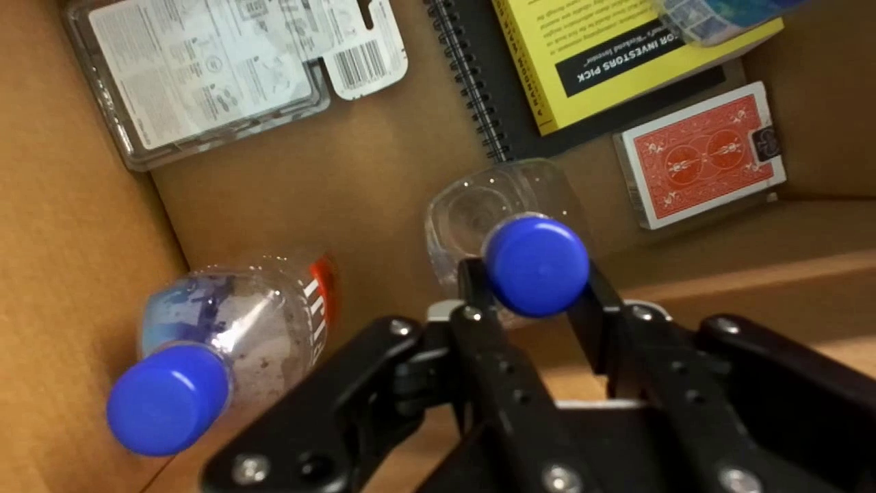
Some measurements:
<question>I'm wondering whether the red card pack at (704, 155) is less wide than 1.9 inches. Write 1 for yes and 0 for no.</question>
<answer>0</answer>
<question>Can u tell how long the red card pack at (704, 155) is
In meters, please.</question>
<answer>Around 0.095 meters</answer>
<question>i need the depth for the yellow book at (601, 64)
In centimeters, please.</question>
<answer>Around 28.2 centimeters</answer>
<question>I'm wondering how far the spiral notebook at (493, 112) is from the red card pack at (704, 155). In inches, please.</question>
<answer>Around 5.3 inches</answer>
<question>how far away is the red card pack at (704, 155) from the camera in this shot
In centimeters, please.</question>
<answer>Around 31.4 centimeters</answer>
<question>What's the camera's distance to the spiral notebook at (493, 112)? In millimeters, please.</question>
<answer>Around 311 millimeters</answer>
